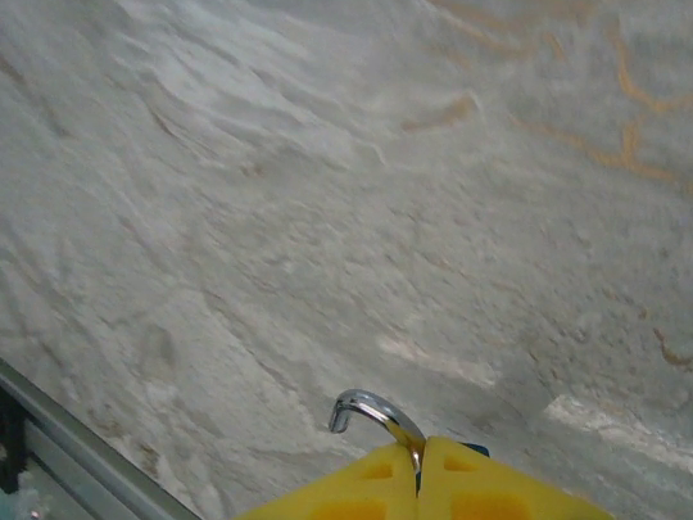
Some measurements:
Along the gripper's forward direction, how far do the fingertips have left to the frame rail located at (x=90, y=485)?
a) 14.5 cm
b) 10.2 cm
a
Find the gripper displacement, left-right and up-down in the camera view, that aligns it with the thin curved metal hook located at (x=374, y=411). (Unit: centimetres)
0.9 cm left / 0.7 cm up.
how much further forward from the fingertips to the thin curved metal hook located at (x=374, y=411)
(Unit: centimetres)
0.8 cm.
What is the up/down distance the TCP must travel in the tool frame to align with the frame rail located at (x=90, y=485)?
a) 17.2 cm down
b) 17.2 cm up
a
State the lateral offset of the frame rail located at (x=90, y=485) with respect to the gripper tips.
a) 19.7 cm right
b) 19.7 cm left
b
